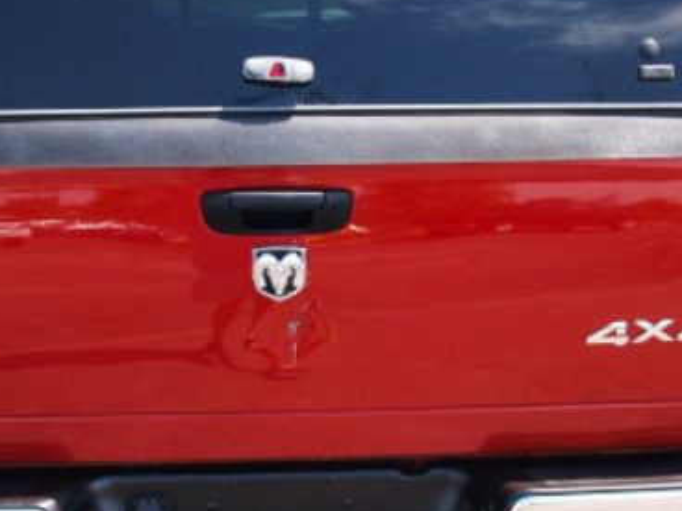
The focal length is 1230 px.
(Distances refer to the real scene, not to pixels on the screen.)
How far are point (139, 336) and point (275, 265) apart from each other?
0.99ft

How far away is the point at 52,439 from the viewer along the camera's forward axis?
8.11 feet

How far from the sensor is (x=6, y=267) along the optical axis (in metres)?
2.38

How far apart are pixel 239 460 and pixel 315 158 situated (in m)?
0.65

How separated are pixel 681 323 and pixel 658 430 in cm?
24

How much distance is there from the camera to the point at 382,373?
2480 mm

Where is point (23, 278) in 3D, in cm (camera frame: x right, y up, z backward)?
(-62, -5, -238)

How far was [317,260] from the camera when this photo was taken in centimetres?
241

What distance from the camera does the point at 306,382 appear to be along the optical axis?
246 cm

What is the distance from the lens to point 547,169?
244 cm

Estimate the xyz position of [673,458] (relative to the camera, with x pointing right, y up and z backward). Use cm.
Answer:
(70, -43, -262)

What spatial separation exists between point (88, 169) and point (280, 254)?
1.34 feet

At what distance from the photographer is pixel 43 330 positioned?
2.41 m

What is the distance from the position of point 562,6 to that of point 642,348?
730mm

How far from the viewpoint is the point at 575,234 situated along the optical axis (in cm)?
246

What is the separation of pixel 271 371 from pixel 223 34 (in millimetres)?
700

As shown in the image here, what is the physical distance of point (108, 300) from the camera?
2.40 meters

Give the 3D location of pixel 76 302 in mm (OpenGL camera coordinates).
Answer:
(-517, -92, -2396)
